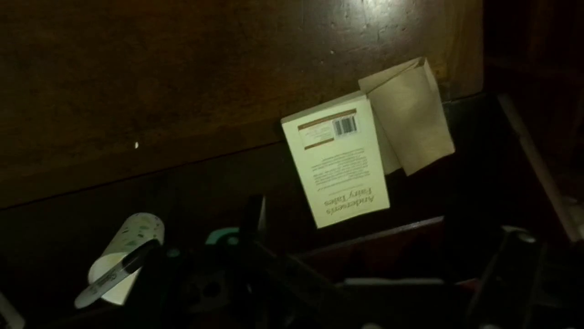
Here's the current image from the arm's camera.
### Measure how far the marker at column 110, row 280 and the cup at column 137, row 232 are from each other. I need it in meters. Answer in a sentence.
Measured in 3D, the distance from the marker at column 110, row 280 to the cup at column 137, row 232 is 0.071 m.

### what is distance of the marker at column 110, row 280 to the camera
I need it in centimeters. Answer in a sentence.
From where the picture was taken, the marker at column 110, row 280 is about 40.4 cm away.

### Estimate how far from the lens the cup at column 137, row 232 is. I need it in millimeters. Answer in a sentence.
From the viewpoint of this photo, the cup at column 137, row 232 is 458 mm away.

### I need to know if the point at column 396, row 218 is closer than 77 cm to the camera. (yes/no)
Yes.

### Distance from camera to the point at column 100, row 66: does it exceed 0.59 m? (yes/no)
No.

